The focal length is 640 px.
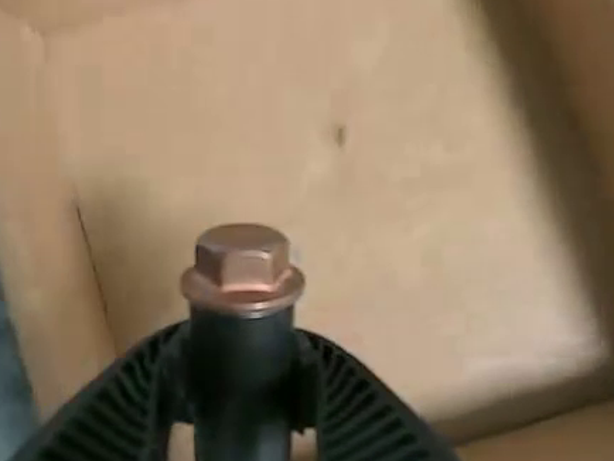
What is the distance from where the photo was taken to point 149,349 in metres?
0.113

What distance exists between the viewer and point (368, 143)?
18.2cm

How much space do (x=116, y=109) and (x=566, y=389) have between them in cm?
14.7

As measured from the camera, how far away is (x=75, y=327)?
0.518 ft

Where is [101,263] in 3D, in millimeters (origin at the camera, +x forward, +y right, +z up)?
(179, -58, -9)

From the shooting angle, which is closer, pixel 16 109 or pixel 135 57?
pixel 16 109

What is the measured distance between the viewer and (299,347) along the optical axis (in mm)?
118

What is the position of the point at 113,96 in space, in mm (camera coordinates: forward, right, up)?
(186, -57, 39)

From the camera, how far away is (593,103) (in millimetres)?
170

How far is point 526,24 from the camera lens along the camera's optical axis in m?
0.186

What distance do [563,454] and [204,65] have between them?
0.456 feet

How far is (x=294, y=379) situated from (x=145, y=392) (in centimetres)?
2.8

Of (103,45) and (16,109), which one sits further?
(103,45)

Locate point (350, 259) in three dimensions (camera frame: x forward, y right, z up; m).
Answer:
(0.177, 0.012, -0.008)

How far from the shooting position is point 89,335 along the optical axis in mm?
164

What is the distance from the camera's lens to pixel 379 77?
186mm

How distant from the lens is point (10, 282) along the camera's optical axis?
142 mm

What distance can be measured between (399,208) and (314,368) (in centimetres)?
7.7

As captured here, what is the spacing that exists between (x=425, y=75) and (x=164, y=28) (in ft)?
0.256

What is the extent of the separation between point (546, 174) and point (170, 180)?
106 mm
